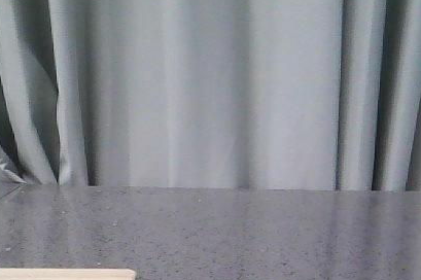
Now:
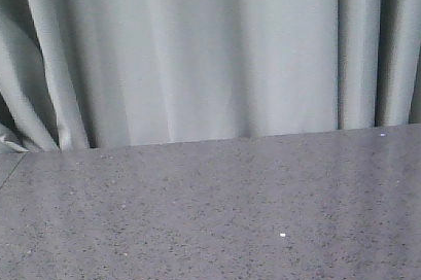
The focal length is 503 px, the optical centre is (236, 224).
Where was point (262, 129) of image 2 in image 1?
[262, 183]
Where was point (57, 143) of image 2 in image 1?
[56, 178]
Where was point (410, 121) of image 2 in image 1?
[407, 188]
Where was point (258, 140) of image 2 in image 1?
[257, 191]
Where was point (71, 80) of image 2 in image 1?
[81, 116]
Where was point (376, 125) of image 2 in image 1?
[373, 189]
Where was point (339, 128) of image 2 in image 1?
[337, 188]
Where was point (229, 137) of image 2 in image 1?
[228, 187]
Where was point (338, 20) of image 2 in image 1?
[340, 83]
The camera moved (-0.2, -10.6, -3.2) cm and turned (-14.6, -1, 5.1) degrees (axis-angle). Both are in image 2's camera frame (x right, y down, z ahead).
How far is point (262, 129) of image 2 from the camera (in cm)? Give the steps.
In image 1: (262, 183)
Lens distortion: small
Corrected for the turn = (262, 183) rotated by (14.6, 1, -5.1) degrees = (263, 46)
Disparity in y = 46 - 129 = -83 px
Pixels from centre = 46 - 224 = -178 px
Depth = (focal length * move down - pixels from centre * move ahead) / disparity = (503 * (-10.6) - (-178) * (-3.2)) / (-83) = (-5331.8 - 569.6) / (-83) = -5901.4 / (-83) = 71.1 cm
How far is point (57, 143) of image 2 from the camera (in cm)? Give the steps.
In image 1: (56, 178)
Lens distortion: small
Corrected for the turn = (56, 178) rotated by (14.6, 1, -5.1) degrees = (47, 61)
Disparity in y = 61 - 143 = -82 px
Pixels from centre = 61 - 224 = -163 px
Depth = (focal length * move down - pixels from centre * move ahead) / disparity = (503 * (-10.6) - (-163) * (-3.2)) / (-82) = (-5331.8 - 521.6) / (-82) = -5853.4 / (-82) = 71.4 cm
